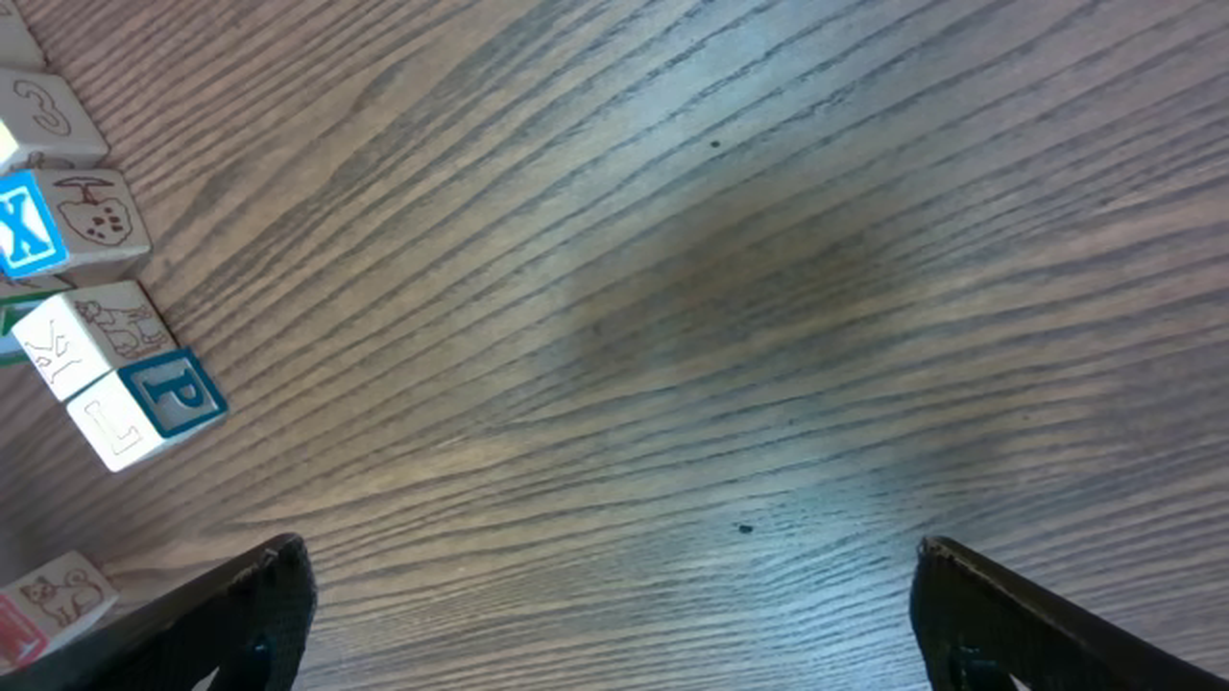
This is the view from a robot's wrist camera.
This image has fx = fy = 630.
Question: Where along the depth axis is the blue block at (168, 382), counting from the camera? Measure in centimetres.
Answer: The blue block at (168, 382) sits about 22.3 cm away.

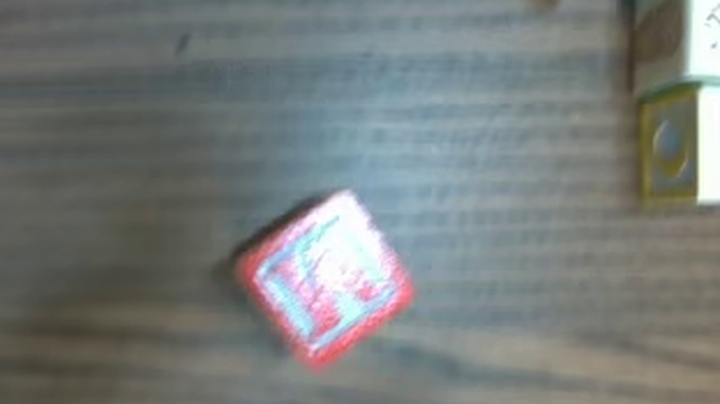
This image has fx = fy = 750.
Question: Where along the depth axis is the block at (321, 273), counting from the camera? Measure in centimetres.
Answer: The block at (321, 273) sits about 16.6 cm away.

